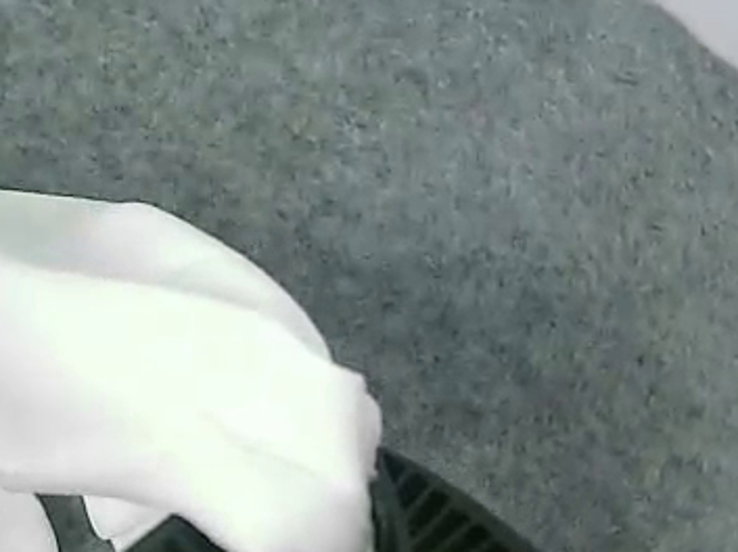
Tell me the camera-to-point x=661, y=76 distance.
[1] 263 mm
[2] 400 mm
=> [2] 400 mm
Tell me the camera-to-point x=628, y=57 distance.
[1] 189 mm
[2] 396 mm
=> [2] 396 mm
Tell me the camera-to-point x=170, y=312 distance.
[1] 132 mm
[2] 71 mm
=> [1] 132 mm
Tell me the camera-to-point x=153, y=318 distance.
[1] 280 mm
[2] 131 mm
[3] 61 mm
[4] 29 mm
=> [2] 131 mm
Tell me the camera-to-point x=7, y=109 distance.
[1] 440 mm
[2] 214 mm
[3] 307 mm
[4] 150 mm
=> [3] 307 mm
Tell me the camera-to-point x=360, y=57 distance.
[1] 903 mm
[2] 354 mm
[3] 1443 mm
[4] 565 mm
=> [2] 354 mm
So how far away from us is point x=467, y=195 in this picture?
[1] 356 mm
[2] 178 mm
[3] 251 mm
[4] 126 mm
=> [1] 356 mm
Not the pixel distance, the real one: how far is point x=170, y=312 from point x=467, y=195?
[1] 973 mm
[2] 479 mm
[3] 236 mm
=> [3] 236 mm
